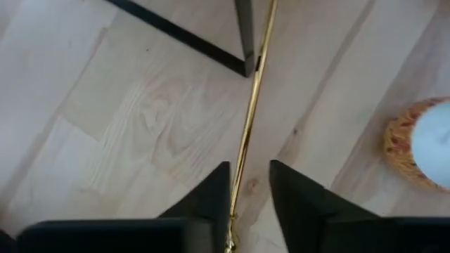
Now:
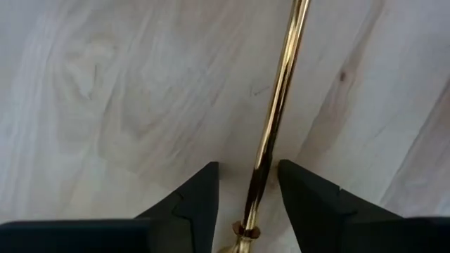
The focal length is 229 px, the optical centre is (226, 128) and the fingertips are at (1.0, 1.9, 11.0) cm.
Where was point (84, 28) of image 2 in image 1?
[154, 92]
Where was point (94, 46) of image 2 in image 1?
[158, 101]
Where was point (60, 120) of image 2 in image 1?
[133, 140]
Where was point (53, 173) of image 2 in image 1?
[123, 171]
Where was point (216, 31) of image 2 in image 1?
[225, 100]
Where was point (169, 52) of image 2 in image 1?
[198, 109]
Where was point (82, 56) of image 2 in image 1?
[151, 107]
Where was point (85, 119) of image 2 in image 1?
[147, 141]
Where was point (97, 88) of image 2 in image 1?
[156, 124]
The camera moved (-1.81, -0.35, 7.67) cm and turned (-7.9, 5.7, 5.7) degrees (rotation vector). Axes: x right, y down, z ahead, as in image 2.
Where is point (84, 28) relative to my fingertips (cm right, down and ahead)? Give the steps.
Match in image 1: (154, 92)
Lens distortion: small
Without the rotation = (154, 92) rotated by (7.9, -5.7, -5.7) degrees = (120, 66)
Parallax in y = 66 − 28 = 38 px
Pixels from centre = 66 − 128 = -62 px
Depth = (focal length × move down − pixels from centre × move ahead) ÷ parallax = (229 × (-0.35) − (-62) × 7.67) ÷ 38 = (-80.15 − (-475.54)) ÷ 38 = 395.39 ÷ 38 = 10.4 cm
Right of the camera ≈ -6.6 cm
Down from the camera ≈ -4.6 cm
Offset = (right, down, depth) − fingertips = (-6.6, -4.6, 10.4) − (1.0, 1.9, 11.0) = (-7.6, -6.5, -0.6) cm
Would closing now pinch that exact spot? no
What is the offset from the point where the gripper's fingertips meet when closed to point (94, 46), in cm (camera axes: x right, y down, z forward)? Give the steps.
Match in image 1: (158, 101)
Lens distortion: small
Without the rotation = (158, 101) rotated by (7.9, -5.7, -5.7) degrees = (126, 75)
Parallax in x = 126 − 94 = 32 px
Pixels from centre = 126 − 226 = -100 px
Depth = (focal length × move right − pixels from centre × move ahead) ÷ parallax = (229 × (-1.81) − (-100) × 7.67) ÷ 32 = (-414.49 − (-767)) ÷ 32 = 352.51 ÷ 32 = 11.0 cm
Right of the camera = (x − centre x) × depth ÷ focal length = (94 − 226) × 11.0 ÷ 229 = -6.3 cm
Down from the camera = (y − centre y) × depth ÷ focal length = (46 − 128) × 11.0 ÷ 229 = -3.9 cm
Offset = (right, down, depth) − fingertips = (-6.3, -3.9, 11.0) − (1.0, 1.9, 11.0) = (-7.3, -5.8, 0.0) cm
Would closing now pinch that exact spot? no
